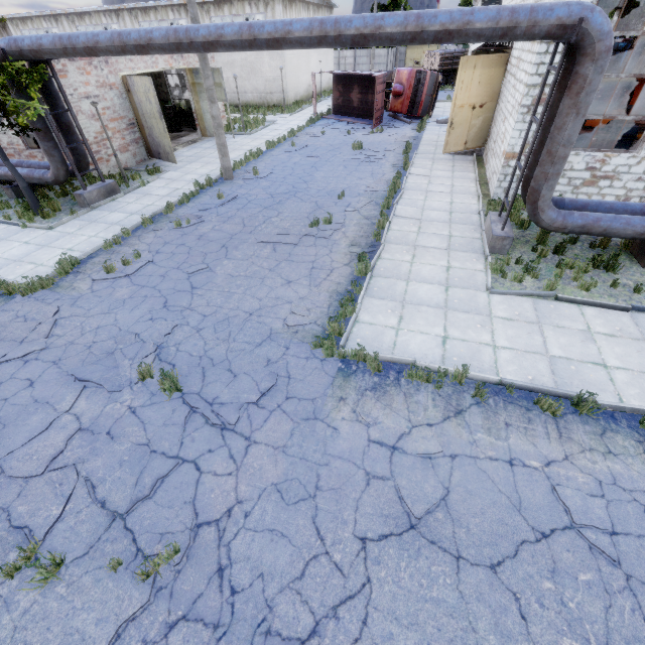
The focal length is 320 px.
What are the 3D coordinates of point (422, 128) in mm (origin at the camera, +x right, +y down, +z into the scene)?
(6977, -13498, 22438)

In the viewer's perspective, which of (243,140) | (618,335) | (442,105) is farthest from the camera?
(442,105)

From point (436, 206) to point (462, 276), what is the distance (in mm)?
4971

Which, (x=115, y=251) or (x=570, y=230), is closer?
(x=570, y=230)

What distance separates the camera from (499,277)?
28.5 ft

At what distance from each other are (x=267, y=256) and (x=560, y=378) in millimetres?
7931

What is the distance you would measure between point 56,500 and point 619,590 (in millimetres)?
7387

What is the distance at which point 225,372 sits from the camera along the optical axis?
21.0 feet

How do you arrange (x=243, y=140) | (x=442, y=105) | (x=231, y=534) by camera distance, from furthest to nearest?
(x=442, y=105)
(x=243, y=140)
(x=231, y=534)

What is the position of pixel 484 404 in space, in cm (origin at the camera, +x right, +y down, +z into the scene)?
(287, 146, 572)

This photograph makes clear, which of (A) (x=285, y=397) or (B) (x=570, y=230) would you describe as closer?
(A) (x=285, y=397)

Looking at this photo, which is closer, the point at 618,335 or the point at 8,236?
the point at 618,335

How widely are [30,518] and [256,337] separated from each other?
4.48 meters

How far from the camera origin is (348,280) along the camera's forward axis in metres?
8.80

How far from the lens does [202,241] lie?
10.9 metres

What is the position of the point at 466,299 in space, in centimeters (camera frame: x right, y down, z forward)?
(356, -56, 800)

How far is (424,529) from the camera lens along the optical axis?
14.1 feet

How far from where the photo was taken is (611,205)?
900cm

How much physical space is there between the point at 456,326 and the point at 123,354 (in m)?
7.35

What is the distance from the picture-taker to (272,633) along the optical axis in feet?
11.8

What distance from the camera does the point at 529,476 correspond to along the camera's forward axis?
15.7ft

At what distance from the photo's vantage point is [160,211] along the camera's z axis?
12.9m

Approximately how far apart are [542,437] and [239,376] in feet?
17.6
